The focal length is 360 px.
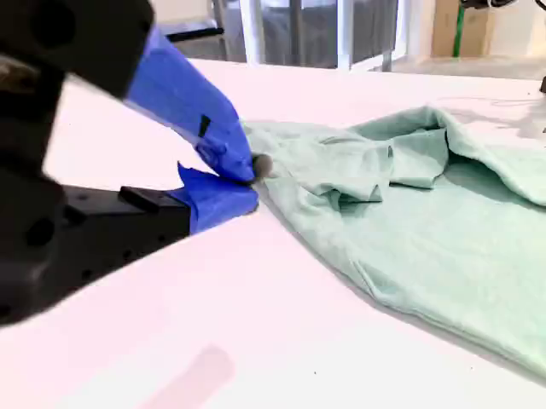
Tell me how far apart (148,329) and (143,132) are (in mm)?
294

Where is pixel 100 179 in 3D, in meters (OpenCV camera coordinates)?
(-0.149, -0.015, 0.290)

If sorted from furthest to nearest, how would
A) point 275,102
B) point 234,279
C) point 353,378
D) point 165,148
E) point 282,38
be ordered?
point 282,38, point 275,102, point 165,148, point 234,279, point 353,378

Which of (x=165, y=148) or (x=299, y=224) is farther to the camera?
(x=165, y=148)

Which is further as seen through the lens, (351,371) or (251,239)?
(251,239)

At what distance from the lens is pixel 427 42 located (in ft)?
9.953

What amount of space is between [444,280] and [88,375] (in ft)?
0.486

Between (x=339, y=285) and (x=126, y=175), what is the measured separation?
20.9 cm

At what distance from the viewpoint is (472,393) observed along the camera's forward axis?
124 millimetres

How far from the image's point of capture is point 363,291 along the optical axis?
0.166 m

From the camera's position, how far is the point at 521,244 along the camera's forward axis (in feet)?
0.604

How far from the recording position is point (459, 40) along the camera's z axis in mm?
2934

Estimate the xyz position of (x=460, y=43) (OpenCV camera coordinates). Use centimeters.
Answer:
(132.1, -133.4, 295.0)

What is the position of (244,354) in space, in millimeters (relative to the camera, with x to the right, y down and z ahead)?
(-18, 66, 140)

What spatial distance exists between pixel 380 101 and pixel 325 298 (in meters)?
0.361

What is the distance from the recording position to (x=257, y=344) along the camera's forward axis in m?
0.144

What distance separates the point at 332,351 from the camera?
0.139 m

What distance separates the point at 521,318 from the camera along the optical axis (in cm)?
14.8

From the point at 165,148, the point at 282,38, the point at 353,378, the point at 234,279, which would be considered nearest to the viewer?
the point at 353,378

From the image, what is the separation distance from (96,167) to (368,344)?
0.895 ft

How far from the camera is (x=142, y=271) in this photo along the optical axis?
7.34 inches

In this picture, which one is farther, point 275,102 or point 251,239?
point 275,102
